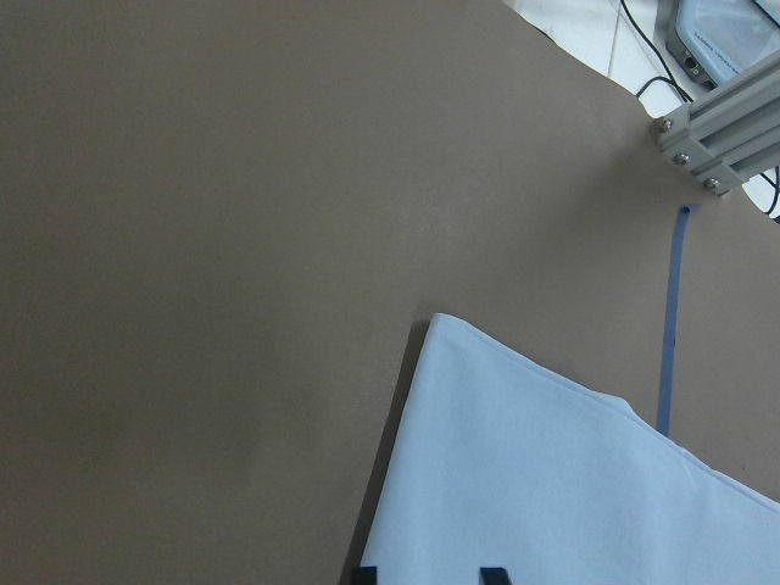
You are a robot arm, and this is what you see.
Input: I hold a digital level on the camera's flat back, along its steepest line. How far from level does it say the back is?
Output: 33 degrees.
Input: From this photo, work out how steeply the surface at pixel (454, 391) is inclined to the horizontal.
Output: 1 degree.
